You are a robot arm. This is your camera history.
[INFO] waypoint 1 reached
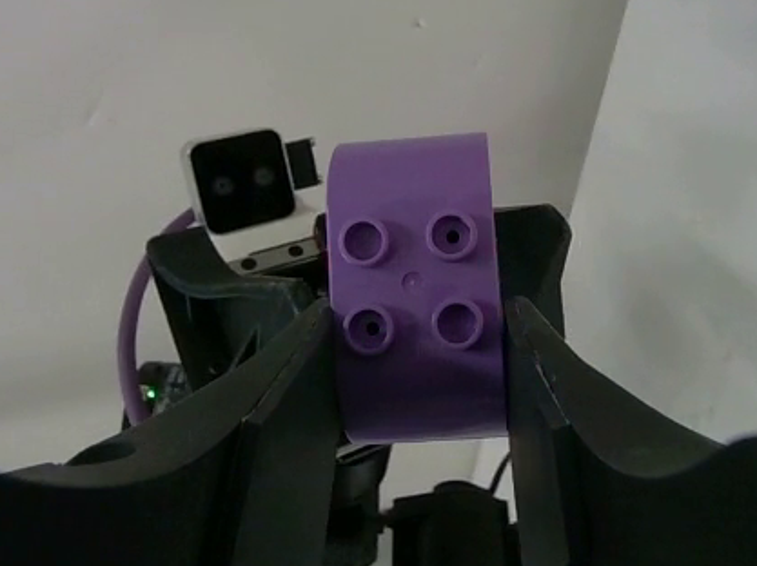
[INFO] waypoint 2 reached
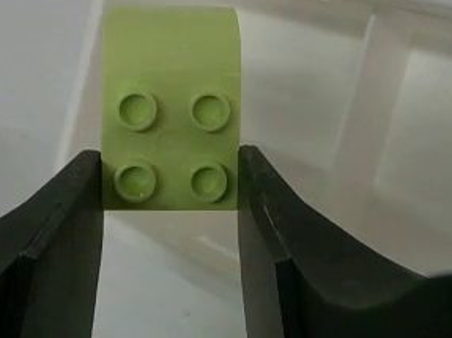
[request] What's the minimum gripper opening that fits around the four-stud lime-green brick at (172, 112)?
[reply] Roughly 3.0 centimeters
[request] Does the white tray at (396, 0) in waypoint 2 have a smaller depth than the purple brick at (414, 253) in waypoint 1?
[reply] No
